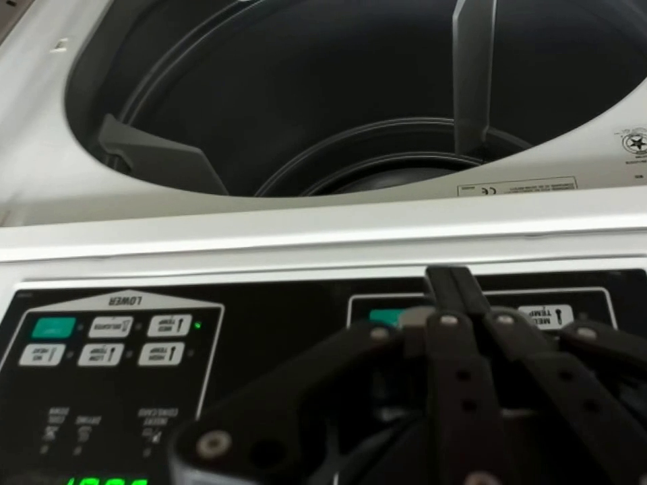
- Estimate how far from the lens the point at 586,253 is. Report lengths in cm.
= 23.1
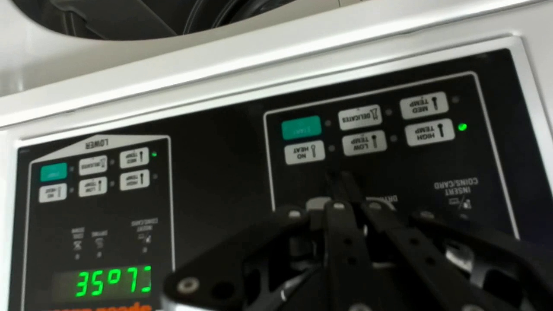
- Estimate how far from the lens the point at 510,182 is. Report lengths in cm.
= 15.9
